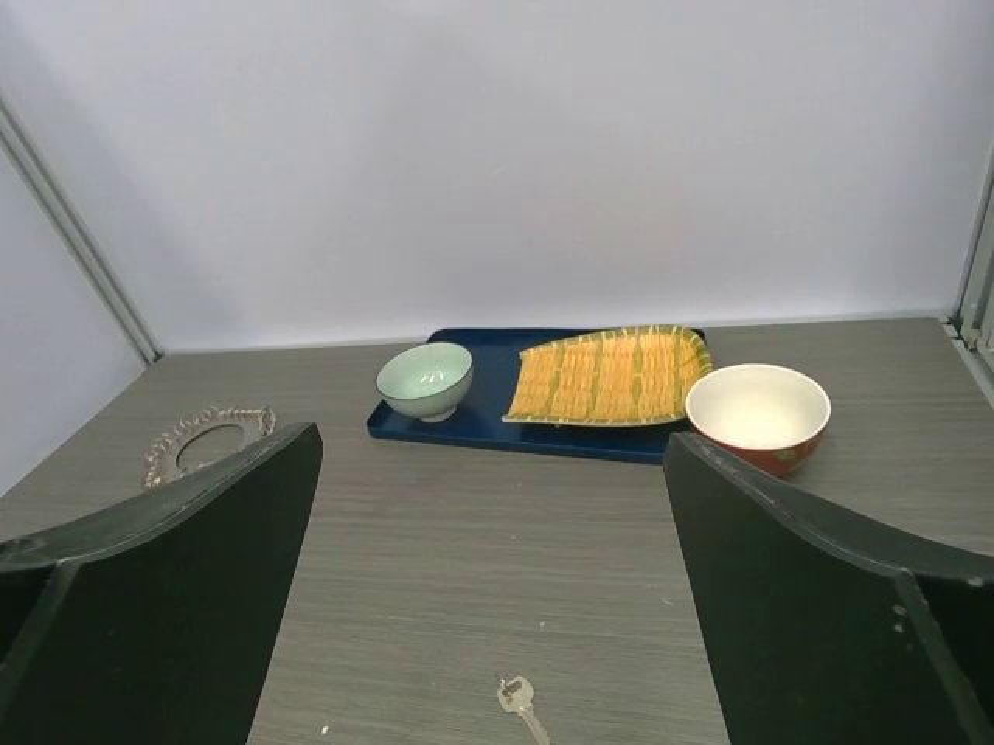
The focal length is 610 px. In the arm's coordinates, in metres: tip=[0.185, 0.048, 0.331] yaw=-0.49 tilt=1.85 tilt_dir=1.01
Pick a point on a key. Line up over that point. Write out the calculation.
Key: pixel (516, 694)
Spot straight below the gripper: below the image
Offset right in the image ≈ -0.058 m
Offset up in the image ≈ 0.112 m
Image right, in the arm's axes = (cos(yaw), sin(yaw)) = (cos(-0.49), sin(-0.49)) = (0.882, -0.471)
Image up, in the arm's axes = (-sin(yaw), cos(yaw)) = (0.471, 0.882)
Move = offset right × image right + offset up × image up = -0.058 × (0.882, -0.471) + 0.112 × (0.471, 0.882) = (0.002, 0.126) m
New position = tip + move = (0.185, 0.048) + (0.002, 0.126) = (0.187, 0.174) m
Distance to move = √(0.002² + 0.126²) = 0.126 m
Lined up before moving (within 0.02 m)? 0.126 ≥ 0.02, so no
